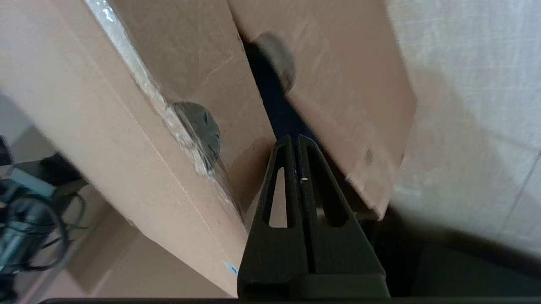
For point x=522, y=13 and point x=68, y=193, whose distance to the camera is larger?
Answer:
point x=68, y=193
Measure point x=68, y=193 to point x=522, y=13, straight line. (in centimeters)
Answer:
51.2 cm
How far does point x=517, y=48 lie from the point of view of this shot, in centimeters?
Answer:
18.6 cm
